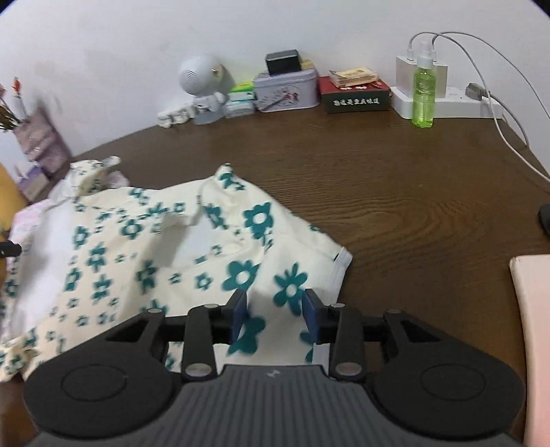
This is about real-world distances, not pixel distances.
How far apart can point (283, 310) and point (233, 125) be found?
0.345 metres

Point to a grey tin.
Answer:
(285, 91)

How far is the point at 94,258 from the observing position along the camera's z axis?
249 millimetres

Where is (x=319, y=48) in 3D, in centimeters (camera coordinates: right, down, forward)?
(7.8, -32.4, 35.8)

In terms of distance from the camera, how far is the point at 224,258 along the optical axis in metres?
0.208

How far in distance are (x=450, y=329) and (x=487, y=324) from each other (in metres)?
0.032

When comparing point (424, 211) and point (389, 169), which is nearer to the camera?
point (424, 211)

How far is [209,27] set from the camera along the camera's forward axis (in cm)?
35.4

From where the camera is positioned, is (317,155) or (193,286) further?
(317,155)

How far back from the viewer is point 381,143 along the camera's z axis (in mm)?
286

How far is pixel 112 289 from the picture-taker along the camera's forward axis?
0.740 ft

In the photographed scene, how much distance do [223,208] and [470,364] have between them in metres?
0.216

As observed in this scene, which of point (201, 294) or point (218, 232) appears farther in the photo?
point (218, 232)

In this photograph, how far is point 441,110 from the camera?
0.294 meters

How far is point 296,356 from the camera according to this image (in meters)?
0.149

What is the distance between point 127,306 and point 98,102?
0.613 m

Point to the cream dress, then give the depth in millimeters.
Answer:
[164,261], 223 millimeters

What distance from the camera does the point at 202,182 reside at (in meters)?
0.261

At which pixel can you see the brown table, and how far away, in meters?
(395,193), 0.228 meters

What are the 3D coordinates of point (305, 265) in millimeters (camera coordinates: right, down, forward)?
(22, 21, 186)
